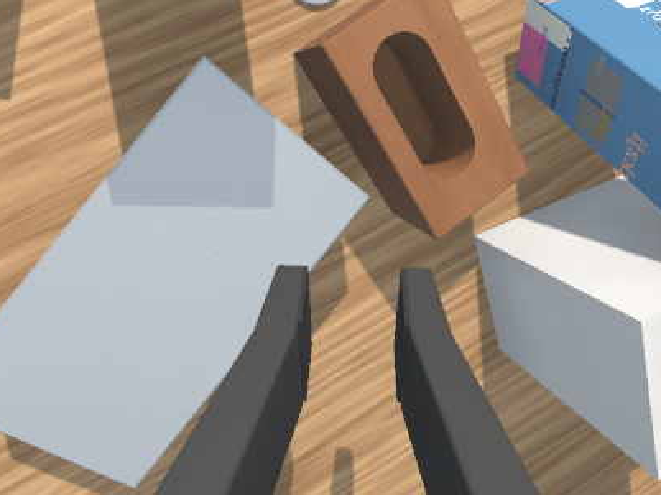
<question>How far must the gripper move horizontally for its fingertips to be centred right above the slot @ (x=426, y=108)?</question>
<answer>~54 millimetres</answer>
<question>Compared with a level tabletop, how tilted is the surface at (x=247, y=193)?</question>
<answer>~0°</answer>
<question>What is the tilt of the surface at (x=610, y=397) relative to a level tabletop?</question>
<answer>~90°</answer>
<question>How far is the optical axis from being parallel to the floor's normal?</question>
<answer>~21°</answer>
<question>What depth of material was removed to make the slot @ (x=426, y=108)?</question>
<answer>~30 millimetres</answer>
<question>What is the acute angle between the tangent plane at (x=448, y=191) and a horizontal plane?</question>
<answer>~0°</answer>
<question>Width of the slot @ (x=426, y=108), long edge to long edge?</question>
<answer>~19 millimetres</answer>
